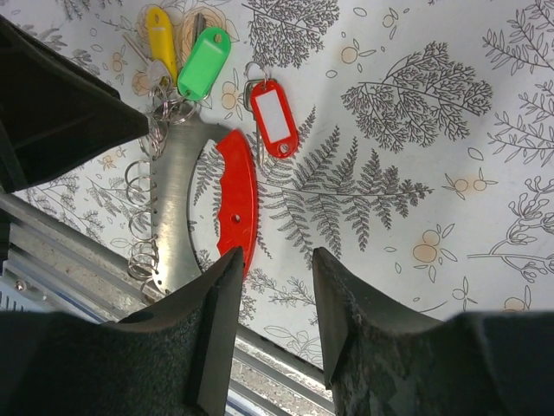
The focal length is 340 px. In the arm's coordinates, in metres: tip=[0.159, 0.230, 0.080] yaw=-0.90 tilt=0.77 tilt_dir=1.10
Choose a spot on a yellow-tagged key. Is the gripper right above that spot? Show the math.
Yellow-tagged key: at (158, 25)
Going straight down, the gripper lands at: (323, 221)
Error right in the picture ≈ -0.105 m
Error up in the picture ≈ 0.125 m
Picture right, in the arm's axes = (cos(yaw), sin(yaw)) = (cos(-0.90), sin(-0.90)) = (0.622, -0.783)
Picture up, in the arm's axes = (-sin(yaw), cos(yaw)) = (0.783, 0.622)
Move = error right × picture right + error up × picture up = -0.105 × (0.622, -0.783) + 0.125 × (0.783, 0.622) = (0.033, 0.160) m
Goal = tip + move = (0.159, 0.230) + (0.033, 0.160) = (0.192, 0.390) m
Length of the move = √(0.033² + 0.160²) = 0.163 m
Lined up (within 0.02 m)? 0.163 ≥ 0.02, so no
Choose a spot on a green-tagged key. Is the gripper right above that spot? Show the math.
Green-tagged key: at (199, 74)
Going straight down, the gripper lands at: (323, 221)
Error right in the picture ≈ -0.080 m
Error up in the picture ≈ 0.093 m
Picture right, in the arm's axes = (cos(yaw), sin(yaw)) = (cos(-0.90), sin(-0.90)) = (0.622, -0.783)
Picture up, in the arm's axes = (-sin(yaw), cos(yaw)) = (0.783, 0.622)
Move = error right × picture right + error up × picture up = -0.080 × (0.622, -0.783) + 0.093 × (0.783, 0.622) = (0.023, 0.120) m
Goal = tip + move = (0.159, 0.230) + (0.023, 0.120) = (0.182, 0.350) m
Length of the move = √(0.023² + 0.120²) = 0.122 m
Lined up (within 0.02 m)? 0.122 ≥ 0.02, so no
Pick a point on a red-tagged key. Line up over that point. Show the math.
Red-tagged key: at (268, 99)
Going straight down, the gripper lands at: (323, 221)
Error right in the picture ≈ -0.034 m
Error up in the picture ≈ 0.075 m
Picture right, in the arm's axes = (cos(yaw), sin(yaw)) = (cos(-0.90), sin(-0.90)) = (0.622, -0.783)
Picture up, in the arm's axes = (-sin(yaw), cos(yaw)) = (0.783, 0.622)
Move = error right × picture right + error up × picture up = -0.034 × (0.622, -0.783) + 0.075 × (0.783, 0.622) = (0.038, 0.073) m
Goal = tip + move = (0.159, 0.230) + (0.038, 0.073) = (0.197, 0.303) m
Length of the move = √(0.038² + 0.073²) = 0.082 m
Lined up already (within 0.02 m)? 0.082 ≥ 0.02, so no
